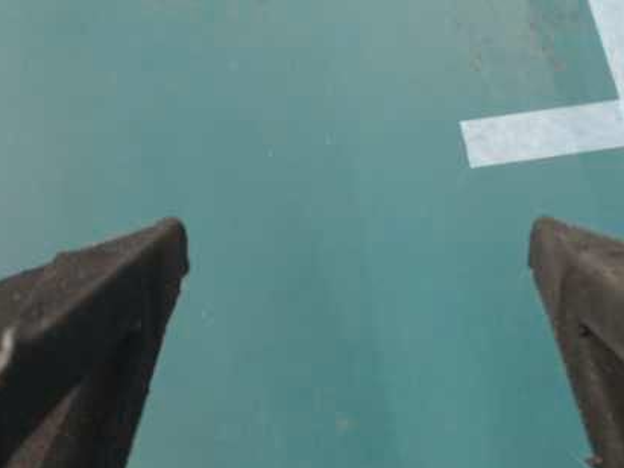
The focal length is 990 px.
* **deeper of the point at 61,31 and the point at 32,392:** The point at 61,31
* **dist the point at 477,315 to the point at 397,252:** 0.030 metres
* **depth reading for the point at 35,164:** 0.308 metres
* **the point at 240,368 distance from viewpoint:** 0.277 metres
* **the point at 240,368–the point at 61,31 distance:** 0.137 metres
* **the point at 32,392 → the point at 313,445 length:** 0.170 metres
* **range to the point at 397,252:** 0.294 metres
